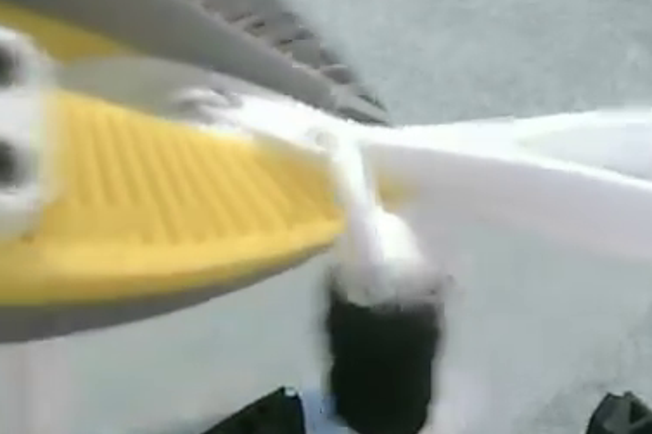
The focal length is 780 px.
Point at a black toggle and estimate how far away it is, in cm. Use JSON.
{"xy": [376, 355], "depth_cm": 12.1}
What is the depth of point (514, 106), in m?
0.423
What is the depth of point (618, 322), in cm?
16.8
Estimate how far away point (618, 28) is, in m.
0.463
